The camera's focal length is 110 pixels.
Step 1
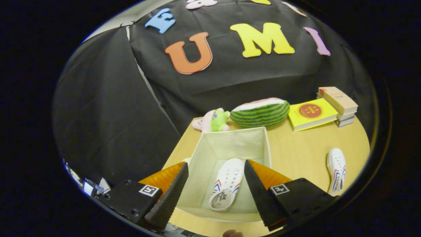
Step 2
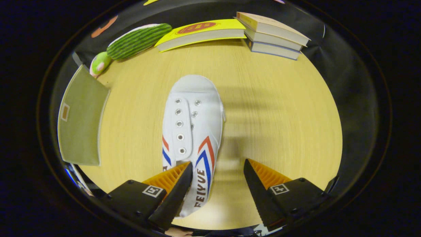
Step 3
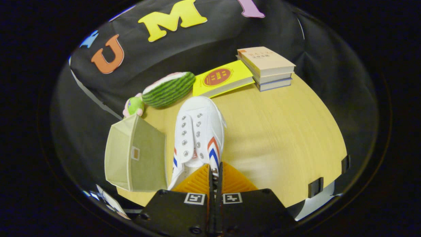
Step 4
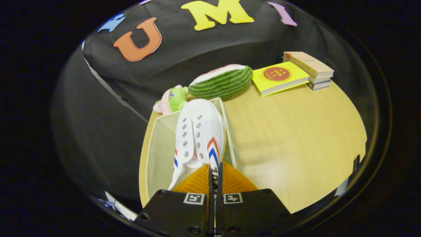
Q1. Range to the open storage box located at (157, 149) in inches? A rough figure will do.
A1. About 11in.

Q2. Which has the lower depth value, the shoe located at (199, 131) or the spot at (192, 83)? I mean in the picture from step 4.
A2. The shoe located at (199, 131).

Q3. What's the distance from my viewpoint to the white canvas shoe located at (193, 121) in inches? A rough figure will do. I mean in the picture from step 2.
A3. About 6in.

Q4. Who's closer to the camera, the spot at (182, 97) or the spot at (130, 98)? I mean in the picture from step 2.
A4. The spot at (182, 97).

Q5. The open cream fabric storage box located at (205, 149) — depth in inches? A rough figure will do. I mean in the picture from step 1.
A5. About 14in.

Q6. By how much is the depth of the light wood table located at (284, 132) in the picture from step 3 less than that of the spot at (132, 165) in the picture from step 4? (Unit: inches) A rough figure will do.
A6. 13in.

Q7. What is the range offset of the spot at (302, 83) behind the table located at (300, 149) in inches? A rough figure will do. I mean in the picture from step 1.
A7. About 9in.

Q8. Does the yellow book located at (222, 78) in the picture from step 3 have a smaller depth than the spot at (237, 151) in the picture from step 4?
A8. Nope.

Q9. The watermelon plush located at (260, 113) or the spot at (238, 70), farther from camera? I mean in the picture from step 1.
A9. The spot at (238, 70).

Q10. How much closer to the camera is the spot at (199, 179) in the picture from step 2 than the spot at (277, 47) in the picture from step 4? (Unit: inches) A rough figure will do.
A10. 15in.

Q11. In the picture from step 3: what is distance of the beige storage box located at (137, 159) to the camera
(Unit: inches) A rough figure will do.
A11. About 10in.

